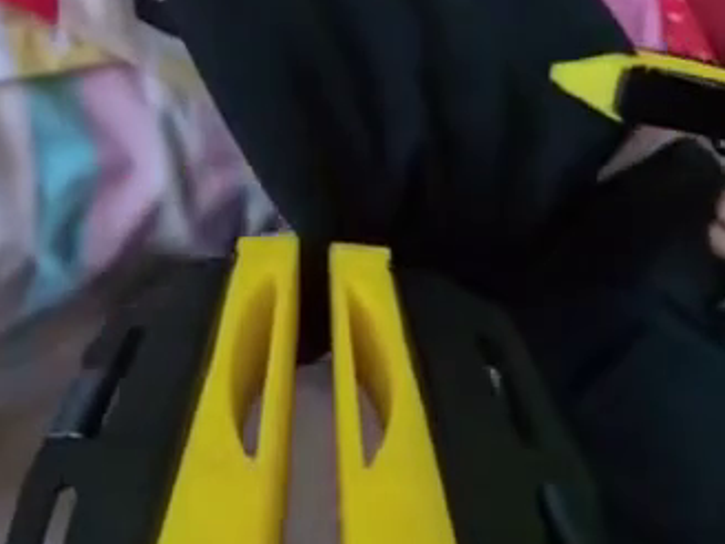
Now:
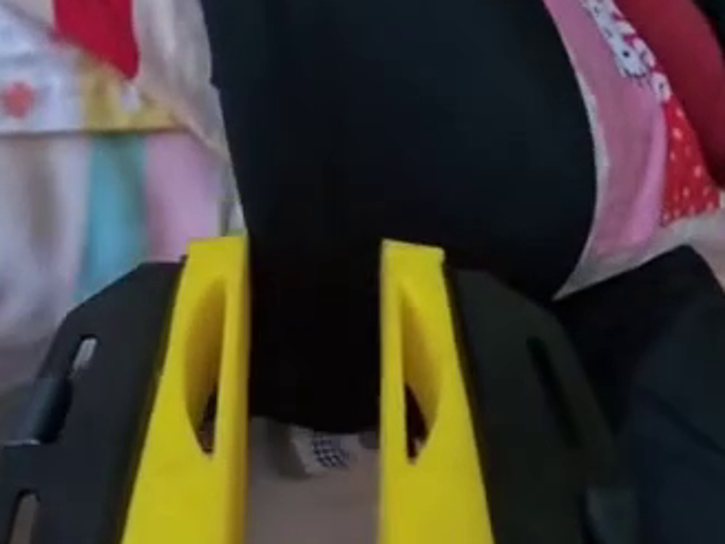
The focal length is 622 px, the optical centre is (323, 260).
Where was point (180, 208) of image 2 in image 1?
[126, 134]
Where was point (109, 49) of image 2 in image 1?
[31, 2]
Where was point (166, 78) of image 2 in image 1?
[90, 19]
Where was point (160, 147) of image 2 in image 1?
[96, 82]
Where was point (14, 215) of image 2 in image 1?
out of view
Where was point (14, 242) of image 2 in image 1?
out of view
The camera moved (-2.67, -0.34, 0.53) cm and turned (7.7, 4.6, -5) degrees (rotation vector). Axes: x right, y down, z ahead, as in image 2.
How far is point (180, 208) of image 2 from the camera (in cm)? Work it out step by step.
Match in image 1: (126, 134)
Lens distortion: too large to triangulate
Depth ~ 14.1 cm
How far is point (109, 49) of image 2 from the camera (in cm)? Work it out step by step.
Match in image 1: (31, 2)
Lens distortion: too large to triangulate
Depth ~ 12.3 cm
